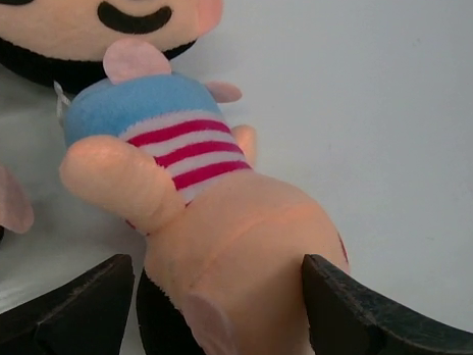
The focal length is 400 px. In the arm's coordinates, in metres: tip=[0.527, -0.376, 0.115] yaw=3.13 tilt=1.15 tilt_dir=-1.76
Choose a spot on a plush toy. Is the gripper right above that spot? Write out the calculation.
Plush toy: pixel (155, 156)
Spot straight below the gripper: (216, 262)
Gap right in the image: about -0.024 m
Gap up in the image: about 0.039 m
Image right, in the arm's axes = (cos(yaw), sin(yaw)) = (cos(3.13), sin(3.13)) = (-1.000, 0.012)
Image up, in the arm's axes = (-sin(yaw), cos(yaw)) = (-0.012, -1.000)
Move = gap right * image right + gap up * image up = -0.024 * (-1.000, 0.012) + 0.039 * (-0.012, -1.000) = (0.024, -0.039) m
New position = tip + move = (0.527, -0.376) + (0.024, -0.039) = (0.551, -0.415) m
Distance to move = sqrt(0.024^2 + (-0.039)^2) = 0.046 m
Lined up (within 0.02 m)? 0.046 >= 0.02, so no
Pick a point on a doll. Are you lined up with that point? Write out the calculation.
Doll: pixel (47, 23)
Spot straight below the gripper: (216, 262)
Gap right in the image: about -0.068 m
Gap up in the image: about 0.094 m
Image right, in the arm's axes = (cos(yaw), sin(yaw)) = (cos(3.13), sin(3.13)) = (-1.000, 0.012)
Image up, in the arm's axes = (-sin(yaw), cos(yaw)) = (-0.012, -1.000)
Move = gap right * image right + gap up * image up = -0.068 * (-1.000, 0.012) + 0.094 * (-0.012, -1.000) = (0.067, -0.095) m
New position = tip + move = (0.527, -0.376) + (0.067, -0.095) = (0.594, -0.471) m
Distance to move = sqrt(0.067^2 + (-0.095)^2) = 0.116 m
Lined up (within 0.02 m)? 0.116 >= 0.02, so no
